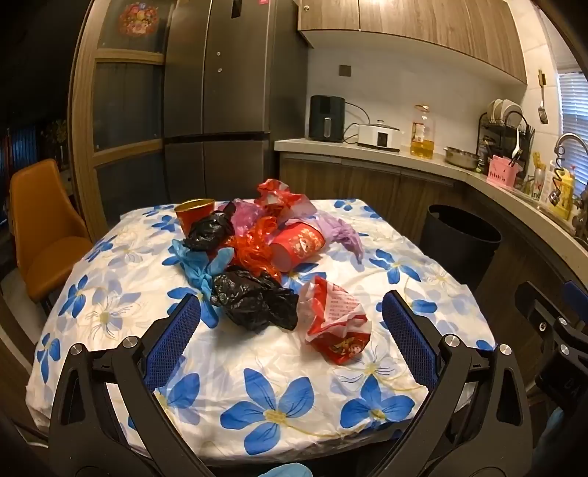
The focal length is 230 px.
Operator: What's the distance to the point at (327, 189) from the camera position? Tell me briefly.
Robot: Its depth is about 42.8 inches.
Operator: Okay, the point at (290, 78) versus the point at (224, 353): which one's closer to the camera? Tell me briefly.
Robot: That's the point at (224, 353).
Operator: Identify whichever of the point at (115, 243) and the point at (335, 189) lies farther from the camera. Tell me briefly.
Robot: The more distant is the point at (335, 189).
Operator: depth from camera for the point at (206, 342)
Tell me briefly.
Robot: Estimated at 8.6 inches.
